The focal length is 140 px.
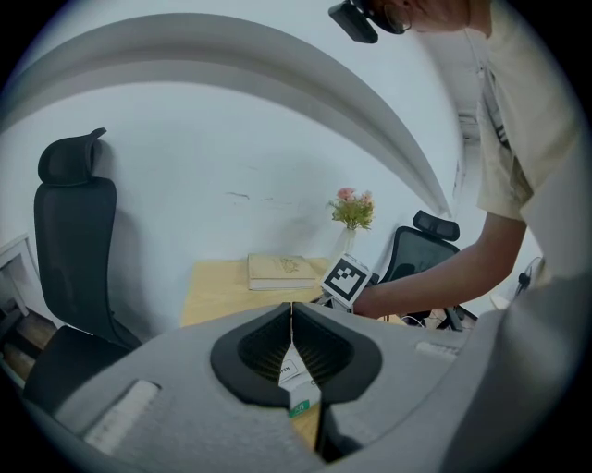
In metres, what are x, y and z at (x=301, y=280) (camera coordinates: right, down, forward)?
(0.020, 0.149, 0.443)

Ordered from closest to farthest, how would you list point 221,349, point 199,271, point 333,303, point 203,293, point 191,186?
1. point 221,349
2. point 333,303
3. point 203,293
4. point 191,186
5. point 199,271

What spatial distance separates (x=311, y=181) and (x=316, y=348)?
557 mm

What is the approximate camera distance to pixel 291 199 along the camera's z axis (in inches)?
21.17

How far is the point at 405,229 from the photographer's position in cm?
92.9

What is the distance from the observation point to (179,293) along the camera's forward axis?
45.7 centimetres

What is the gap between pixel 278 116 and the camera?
40.1cm

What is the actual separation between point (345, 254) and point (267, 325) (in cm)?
19.2

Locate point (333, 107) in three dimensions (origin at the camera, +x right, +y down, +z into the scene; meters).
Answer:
(0.163, -0.540, 0.457)

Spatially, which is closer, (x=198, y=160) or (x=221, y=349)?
(x=221, y=349)

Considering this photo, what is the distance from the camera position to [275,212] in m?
0.53

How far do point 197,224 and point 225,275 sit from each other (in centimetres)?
19.9

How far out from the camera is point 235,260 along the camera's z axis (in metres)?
0.52

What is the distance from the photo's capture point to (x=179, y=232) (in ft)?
1.31

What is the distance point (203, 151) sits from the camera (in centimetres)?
35.1

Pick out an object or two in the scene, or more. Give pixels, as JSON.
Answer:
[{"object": "pack", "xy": [299, 375]}]

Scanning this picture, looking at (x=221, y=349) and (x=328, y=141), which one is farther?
(x=328, y=141)

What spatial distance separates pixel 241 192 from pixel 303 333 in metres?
0.47
